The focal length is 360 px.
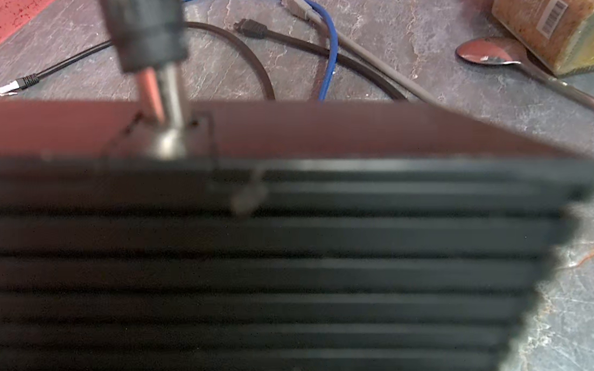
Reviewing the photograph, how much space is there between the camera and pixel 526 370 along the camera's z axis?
0.657 feet

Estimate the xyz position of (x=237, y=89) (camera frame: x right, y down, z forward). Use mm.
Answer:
(-57, -82, 335)

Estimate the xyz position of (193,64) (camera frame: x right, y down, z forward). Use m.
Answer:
(-0.107, -0.115, 0.361)

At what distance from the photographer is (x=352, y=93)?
32.1 cm

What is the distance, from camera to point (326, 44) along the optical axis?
363 millimetres

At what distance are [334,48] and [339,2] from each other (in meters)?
0.10

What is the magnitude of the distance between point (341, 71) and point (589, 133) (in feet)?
0.55

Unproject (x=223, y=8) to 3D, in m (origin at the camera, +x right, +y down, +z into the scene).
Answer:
(-0.086, -0.188, 0.416)

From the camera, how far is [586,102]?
30.0cm

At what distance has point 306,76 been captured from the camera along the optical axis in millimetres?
337

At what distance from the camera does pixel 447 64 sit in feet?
1.10

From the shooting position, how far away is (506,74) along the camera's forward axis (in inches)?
12.74

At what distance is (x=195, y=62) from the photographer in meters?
0.36

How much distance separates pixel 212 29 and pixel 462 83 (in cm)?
24.0

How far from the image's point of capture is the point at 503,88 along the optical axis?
31.5cm
